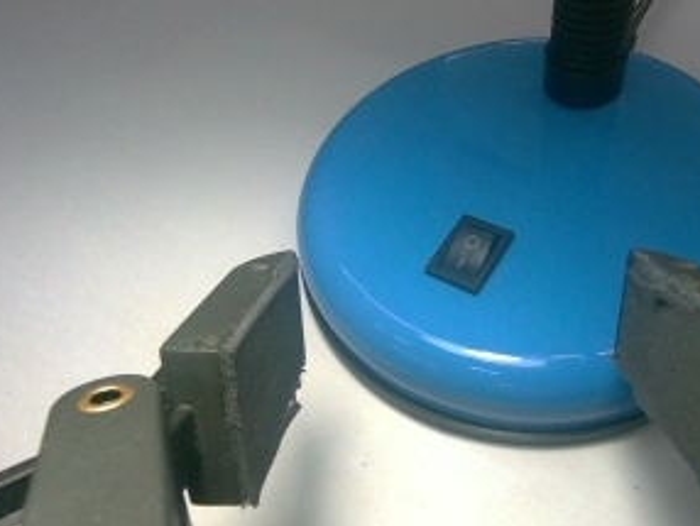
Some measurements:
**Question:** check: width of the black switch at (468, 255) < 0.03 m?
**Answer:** Yes

